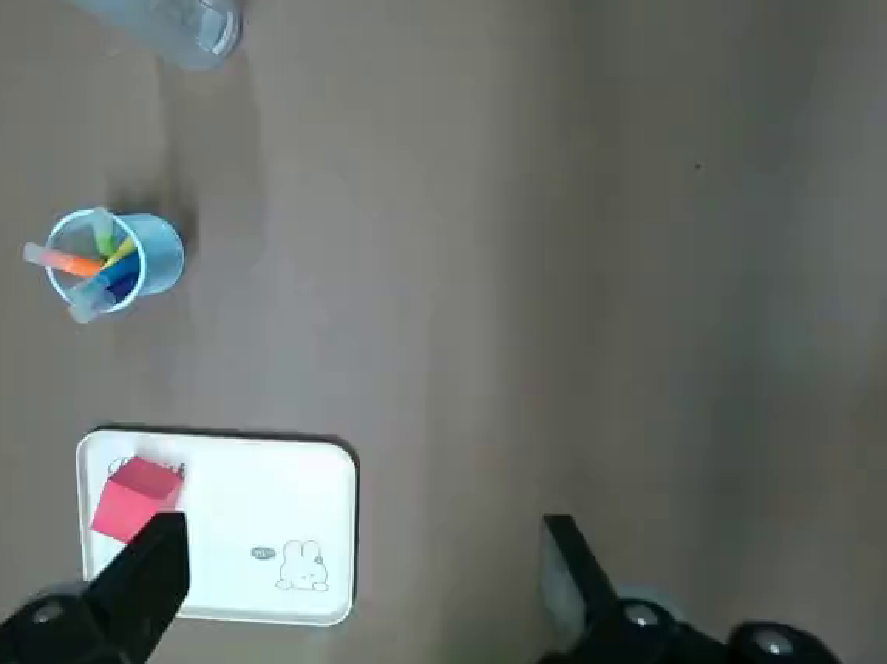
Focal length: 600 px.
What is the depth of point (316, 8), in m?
0.562
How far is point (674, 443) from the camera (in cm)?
62.8
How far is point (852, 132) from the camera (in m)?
0.563
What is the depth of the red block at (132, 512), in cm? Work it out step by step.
Real size ≈ 8.8 cm
Endpoints: (122, 543), (151, 460)
Size in the image = √((151 - 122)² + (543 - 460)²) = 88 px
Depth = focal length · real size / size in the image = 600 · 8.8 / 88 = 60.0 cm
